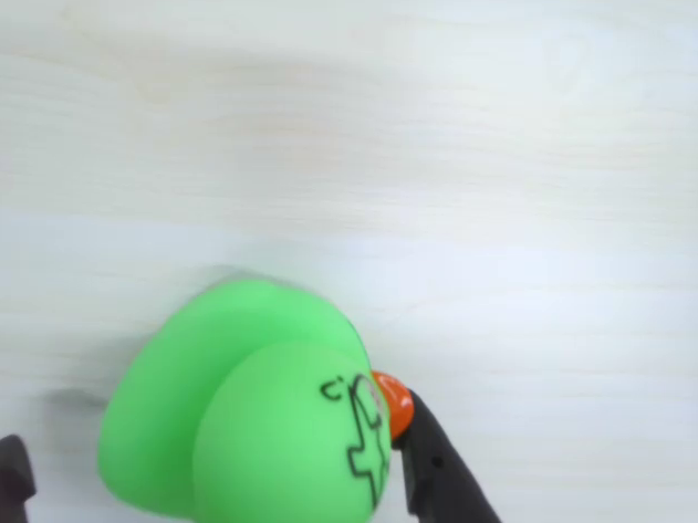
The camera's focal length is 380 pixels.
Question: Any idea how far the spot at pixel (x=360, y=163) is from the spot at pixel (x=318, y=201)? Use centimeters.
Answer: 2.0 centimeters

Question: Looking at this photo, what's the depth of the spot at pixel (x=531, y=376)? Use centimeters.
Answer: 14.1 centimeters

Question: distance camera the spot at pixel (x=215, y=146)
Use centimeters.
Answer: 13.0 centimeters

Question: Measure the spot at pixel (x=215, y=146) to the spot at pixel (x=509, y=96), straight line. Use centimeters.
Answer: 10.5 centimeters

